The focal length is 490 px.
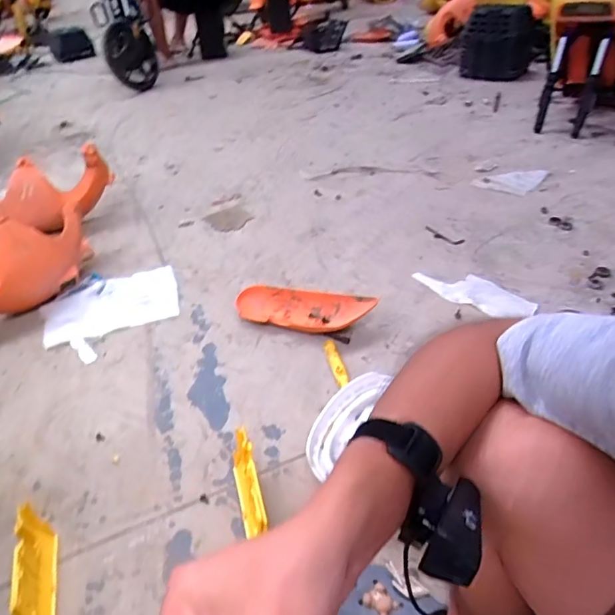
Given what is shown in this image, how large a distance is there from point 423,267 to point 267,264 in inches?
16.36

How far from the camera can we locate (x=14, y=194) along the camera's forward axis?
1.495 meters

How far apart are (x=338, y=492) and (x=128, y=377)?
2.872 ft

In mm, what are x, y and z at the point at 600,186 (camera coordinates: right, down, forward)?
(971, -400, 1637)

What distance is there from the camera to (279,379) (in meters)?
1.009

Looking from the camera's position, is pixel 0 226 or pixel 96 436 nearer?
pixel 96 436

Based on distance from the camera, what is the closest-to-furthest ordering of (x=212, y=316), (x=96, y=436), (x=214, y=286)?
(x=96, y=436), (x=212, y=316), (x=214, y=286)

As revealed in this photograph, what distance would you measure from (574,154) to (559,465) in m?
1.907

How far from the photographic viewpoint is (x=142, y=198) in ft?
5.903

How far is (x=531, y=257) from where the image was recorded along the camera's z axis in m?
1.320

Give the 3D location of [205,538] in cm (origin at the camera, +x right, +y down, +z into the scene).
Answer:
(-15.7, 35.6, 76.2)

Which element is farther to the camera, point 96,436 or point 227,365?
point 227,365

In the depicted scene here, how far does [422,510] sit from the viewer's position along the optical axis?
0.985ft

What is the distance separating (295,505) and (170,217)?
1.130m

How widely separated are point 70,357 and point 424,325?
791 millimetres

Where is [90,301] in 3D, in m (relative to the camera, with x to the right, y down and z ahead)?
(-0.560, -0.015, 1.274)

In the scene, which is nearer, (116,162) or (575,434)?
(575,434)

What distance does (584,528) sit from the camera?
313 mm

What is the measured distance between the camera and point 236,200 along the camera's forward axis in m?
1.678

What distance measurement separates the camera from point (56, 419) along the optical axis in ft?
3.184

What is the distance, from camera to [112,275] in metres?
1.386

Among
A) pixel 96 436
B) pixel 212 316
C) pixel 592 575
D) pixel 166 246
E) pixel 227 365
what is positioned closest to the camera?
pixel 592 575

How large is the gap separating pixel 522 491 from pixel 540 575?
0.220 ft
